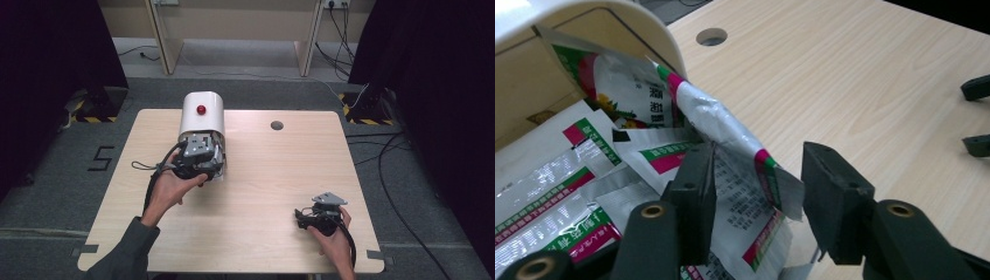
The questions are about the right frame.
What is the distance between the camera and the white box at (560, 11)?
9.1 centimetres.
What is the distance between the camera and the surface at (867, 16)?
44.9 centimetres.
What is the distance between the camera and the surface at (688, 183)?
7.5 centimetres.
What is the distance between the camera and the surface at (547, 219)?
10.9 centimetres.
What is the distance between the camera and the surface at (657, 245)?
5.6 centimetres.
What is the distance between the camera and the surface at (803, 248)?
24.1 centimetres.
